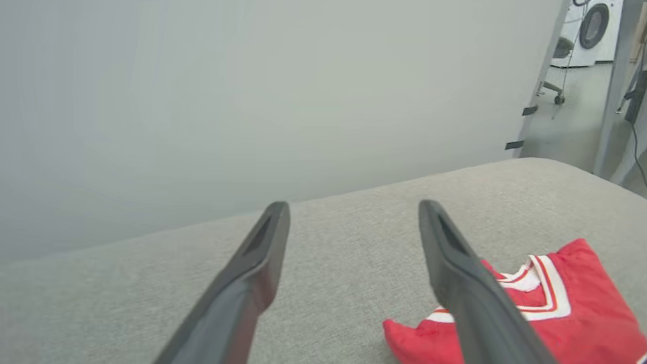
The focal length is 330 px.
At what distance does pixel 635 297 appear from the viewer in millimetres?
294

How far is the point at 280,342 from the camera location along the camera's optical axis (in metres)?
0.258

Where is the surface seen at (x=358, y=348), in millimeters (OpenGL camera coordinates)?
(28, -131, -252)

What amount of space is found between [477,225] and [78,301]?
0.430m

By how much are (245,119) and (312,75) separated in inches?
5.49

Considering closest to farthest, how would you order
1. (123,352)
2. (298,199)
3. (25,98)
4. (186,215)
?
(123,352) < (25,98) < (186,215) < (298,199)

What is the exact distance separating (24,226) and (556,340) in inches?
29.33

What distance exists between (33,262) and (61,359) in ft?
0.527

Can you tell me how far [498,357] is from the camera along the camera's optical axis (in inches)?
2.30

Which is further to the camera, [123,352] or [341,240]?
[341,240]

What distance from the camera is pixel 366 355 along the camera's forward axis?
0.247 m

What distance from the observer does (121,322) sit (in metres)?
0.277

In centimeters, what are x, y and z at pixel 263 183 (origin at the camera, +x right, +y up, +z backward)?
(-11.8, -0.3, -65.4)

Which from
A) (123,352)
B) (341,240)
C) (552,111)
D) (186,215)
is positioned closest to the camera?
(123,352)

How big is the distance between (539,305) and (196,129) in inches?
21.09

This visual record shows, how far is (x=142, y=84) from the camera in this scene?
50.6 centimetres

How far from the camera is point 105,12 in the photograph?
1.471 feet

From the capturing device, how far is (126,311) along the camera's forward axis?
28.7 cm

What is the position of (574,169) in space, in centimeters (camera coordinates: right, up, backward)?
(45.8, 2.3, -56.8)

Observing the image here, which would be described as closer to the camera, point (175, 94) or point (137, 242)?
point (137, 242)

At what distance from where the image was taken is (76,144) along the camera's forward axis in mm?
518

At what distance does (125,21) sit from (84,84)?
0.359ft

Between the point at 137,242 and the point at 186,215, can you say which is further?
the point at 186,215
